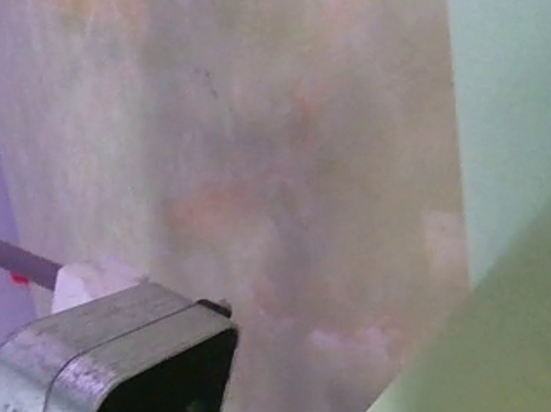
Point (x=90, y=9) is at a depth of 31 centimeters.
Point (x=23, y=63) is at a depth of 47 centimeters.
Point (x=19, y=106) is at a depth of 52 centimeters.
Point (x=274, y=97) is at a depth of 18 centimeters.
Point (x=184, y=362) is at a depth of 13 centimeters.
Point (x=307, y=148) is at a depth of 16 centimeters.
